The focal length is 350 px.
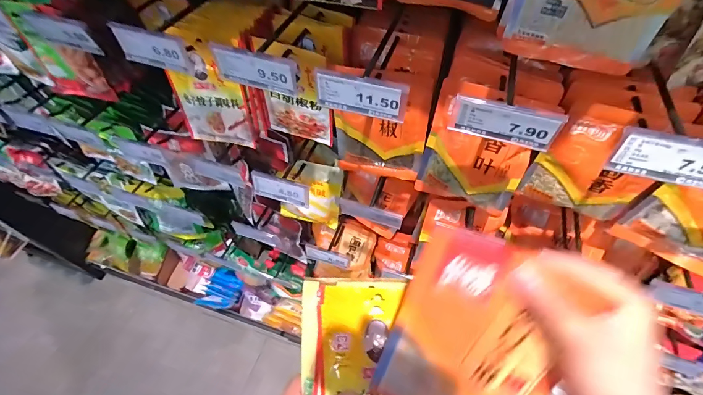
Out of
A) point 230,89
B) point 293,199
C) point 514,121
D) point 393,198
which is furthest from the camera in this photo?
point 393,198

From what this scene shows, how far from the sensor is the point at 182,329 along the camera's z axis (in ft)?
5.058

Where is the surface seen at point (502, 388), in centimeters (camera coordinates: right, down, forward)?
(11.9, 15.0, 27.3)

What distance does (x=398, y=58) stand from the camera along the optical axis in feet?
1.675

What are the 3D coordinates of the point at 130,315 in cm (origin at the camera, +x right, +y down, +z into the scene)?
(-99.0, 52.9, 155.3)

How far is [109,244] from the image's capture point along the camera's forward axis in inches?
60.50

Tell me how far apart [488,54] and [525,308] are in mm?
357

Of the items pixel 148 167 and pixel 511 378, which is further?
pixel 148 167

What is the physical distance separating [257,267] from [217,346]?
0.695 metres

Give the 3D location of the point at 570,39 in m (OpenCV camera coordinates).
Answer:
(0.217, -0.157, 0.343)

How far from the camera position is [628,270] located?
59.8cm

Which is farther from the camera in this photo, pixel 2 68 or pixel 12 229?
pixel 12 229

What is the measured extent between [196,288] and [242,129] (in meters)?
1.124

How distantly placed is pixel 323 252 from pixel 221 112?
34.2 cm

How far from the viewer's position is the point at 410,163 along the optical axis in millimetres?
553

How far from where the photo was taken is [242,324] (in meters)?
1.504

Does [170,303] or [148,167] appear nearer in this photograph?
[148,167]

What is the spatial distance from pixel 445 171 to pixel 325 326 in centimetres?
27.8

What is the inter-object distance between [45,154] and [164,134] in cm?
63.9

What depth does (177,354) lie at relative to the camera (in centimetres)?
156.6

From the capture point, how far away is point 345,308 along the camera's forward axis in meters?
0.356

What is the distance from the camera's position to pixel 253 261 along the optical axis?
109.0cm

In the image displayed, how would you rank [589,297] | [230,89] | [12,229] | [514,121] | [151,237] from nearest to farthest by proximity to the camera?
[589,297]
[514,121]
[230,89]
[151,237]
[12,229]
